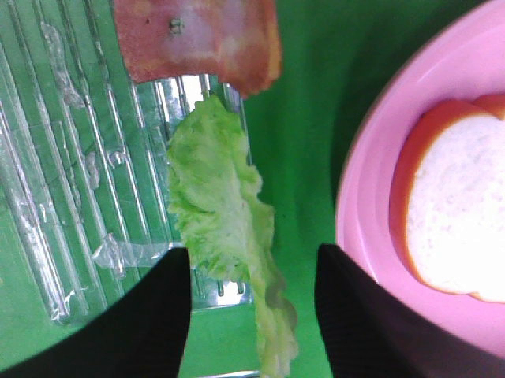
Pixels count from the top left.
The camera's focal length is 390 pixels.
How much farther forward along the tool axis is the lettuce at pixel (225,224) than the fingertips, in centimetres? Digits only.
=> 7.3
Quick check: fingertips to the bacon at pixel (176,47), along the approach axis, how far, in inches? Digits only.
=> 3.2
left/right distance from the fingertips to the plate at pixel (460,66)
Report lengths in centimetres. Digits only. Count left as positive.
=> -9.3
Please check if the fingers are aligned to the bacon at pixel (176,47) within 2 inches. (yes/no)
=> No.
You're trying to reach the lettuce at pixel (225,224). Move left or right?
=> left
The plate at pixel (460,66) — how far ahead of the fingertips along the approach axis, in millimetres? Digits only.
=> 75
